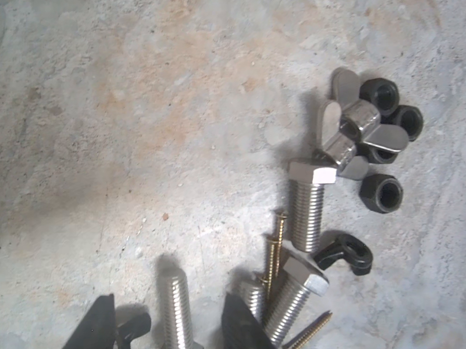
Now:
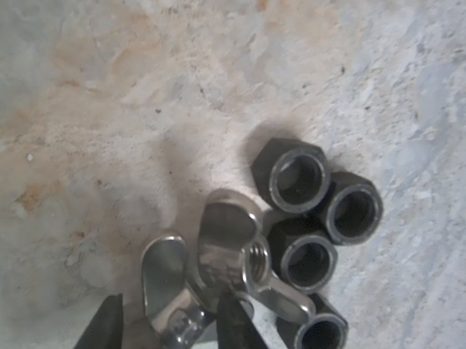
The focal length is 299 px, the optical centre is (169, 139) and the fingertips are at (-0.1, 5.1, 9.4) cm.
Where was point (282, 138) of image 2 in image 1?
[375, 79]
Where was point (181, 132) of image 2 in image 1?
[324, 67]
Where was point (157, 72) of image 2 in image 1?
[317, 34]
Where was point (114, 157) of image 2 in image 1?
[291, 72]
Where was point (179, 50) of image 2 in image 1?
[328, 26]
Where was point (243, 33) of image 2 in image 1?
[358, 25]
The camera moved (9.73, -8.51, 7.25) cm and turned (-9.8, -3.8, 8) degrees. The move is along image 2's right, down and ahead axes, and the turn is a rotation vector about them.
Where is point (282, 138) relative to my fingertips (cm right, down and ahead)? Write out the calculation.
Same point in image 1: (375, 79)
Lens distortion: small
With the camera's turn undone = (375, 79) rotated by (9.8, 3.8, -8) degrees = (404, -15)
Parallax in y = -15 − 138 = -153 px
Pixels from centre = -15 − 139 = -154 px
Depth = (focal length × move down − pixels from centre × move ahead) ÷ parallax = (299 × (-8.51) − (-154) × 7.25) ÷ (-153) = (-2544.49 − (-1116.5)) ÷ (-153) = -1427.99 ÷ (-153) = 9.3 cm
Right of the camera = (x − centre x) × depth ÷ focal length = (282 − 169) × 9.3 ÷ 299 = 3.5 cm
Down from the camera = (y − centre y) × depth ÷ focal length = (138 − 139) × 9.3 ÷ 299 = 0.0 cm
Offset = (right, down, depth) − fingertips = (3.5, 0.0, 9.3) − (-0.1, 5.1, 9.4) = (3.6, -5.1, -0.1) cm
Between the fingers? no
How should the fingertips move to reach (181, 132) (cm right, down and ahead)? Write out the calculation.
Same point in image 1: (324, 67)
Lens distortion: small
With the camera's turn undone = (324, 67) rotated by (9.8, 3.8, -8) degrees = (345, -19)
Parallax in x = 345 − 181 = 164 px
Pixels from centre = 345 − 169 = 176 px
Depth = (focal length × move right − pixels from centre × move ahead) ÷ parallax = (299 × 9.73 − 176 × 7.25) ÷ 164 = (2909.27 − 1276) ÷ 164 = 1633.27 ÷ 164 = 10.0 cm
Right of the camera = (x − centre x) × depth ÷ focal length = (181 − 169) × 10.0 ÷ 299 = 0.4 cm
Down from the camera = (y − centre y) × depth ÷ focal length = (132 − 139) × 10.0 ÷ 299 = -0.2 cm
Offset = (right, down, depth) − fingertips = (0.4, -0.2, 10.0) − (-0.1, 5.1, 9.4) = (0.5, -5.3, 0.6) cm
Between the fingers? no
